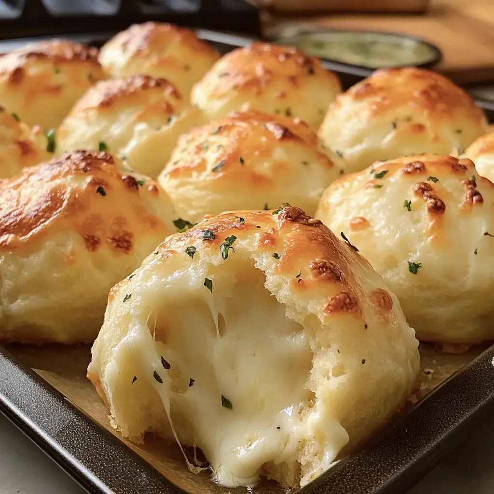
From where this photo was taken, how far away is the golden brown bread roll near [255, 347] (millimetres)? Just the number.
234

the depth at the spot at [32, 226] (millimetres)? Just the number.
273

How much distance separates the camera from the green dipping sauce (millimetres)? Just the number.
565

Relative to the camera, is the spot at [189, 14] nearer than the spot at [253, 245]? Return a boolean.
False

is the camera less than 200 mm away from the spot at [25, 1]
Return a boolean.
False

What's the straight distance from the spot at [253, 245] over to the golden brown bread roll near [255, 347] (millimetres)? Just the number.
23

